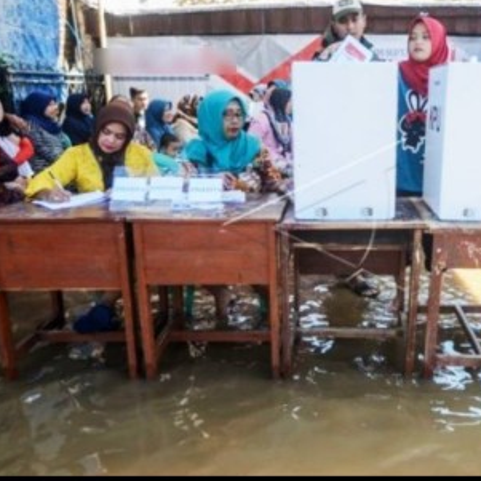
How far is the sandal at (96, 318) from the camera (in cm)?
285.9
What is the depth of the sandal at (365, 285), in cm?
386.5
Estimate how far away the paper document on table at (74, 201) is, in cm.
264.5
